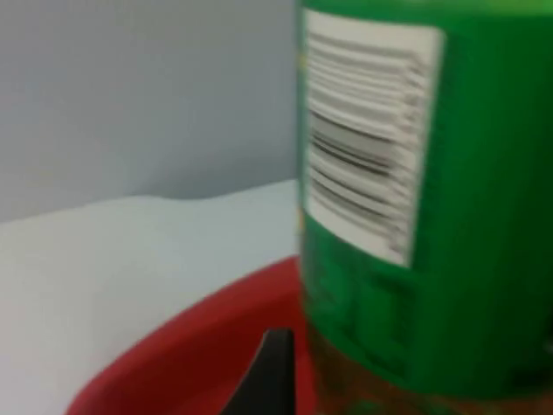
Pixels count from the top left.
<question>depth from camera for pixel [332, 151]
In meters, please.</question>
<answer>0.077 m.</answer>
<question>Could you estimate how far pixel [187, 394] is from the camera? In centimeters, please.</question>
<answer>20.9 cm or so.</answer>
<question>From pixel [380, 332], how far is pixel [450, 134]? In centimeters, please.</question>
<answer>About 3.7 cm apart.</answer>
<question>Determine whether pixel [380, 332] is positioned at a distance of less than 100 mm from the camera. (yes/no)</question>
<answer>Yes.</answer>
